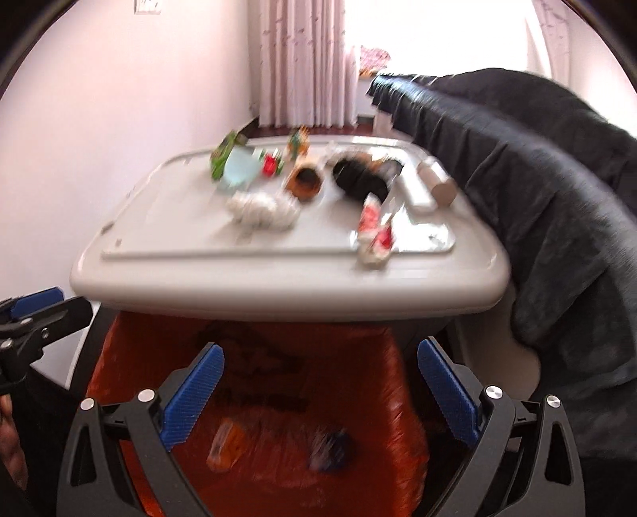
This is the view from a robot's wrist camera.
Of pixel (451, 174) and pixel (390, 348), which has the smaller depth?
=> pixel (390, 348)
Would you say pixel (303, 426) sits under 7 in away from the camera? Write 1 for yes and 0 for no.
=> 0
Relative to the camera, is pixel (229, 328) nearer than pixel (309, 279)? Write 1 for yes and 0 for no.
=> 0
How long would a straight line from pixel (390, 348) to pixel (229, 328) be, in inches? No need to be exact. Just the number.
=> 7
